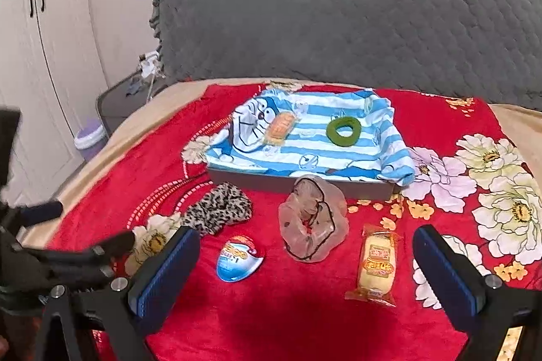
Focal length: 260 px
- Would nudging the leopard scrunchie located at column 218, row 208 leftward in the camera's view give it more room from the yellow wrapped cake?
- yes
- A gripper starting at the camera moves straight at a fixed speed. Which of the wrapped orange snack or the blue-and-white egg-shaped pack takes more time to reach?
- the wrapped orange snack
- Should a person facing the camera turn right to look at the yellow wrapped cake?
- no
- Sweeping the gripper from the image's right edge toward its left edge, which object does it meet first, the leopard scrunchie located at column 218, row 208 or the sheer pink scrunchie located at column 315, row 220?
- the sheer pink scrunchie
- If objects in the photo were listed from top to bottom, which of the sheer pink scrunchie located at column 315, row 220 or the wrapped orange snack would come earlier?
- the wrapped orange snack
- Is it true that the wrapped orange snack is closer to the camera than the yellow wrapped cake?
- no
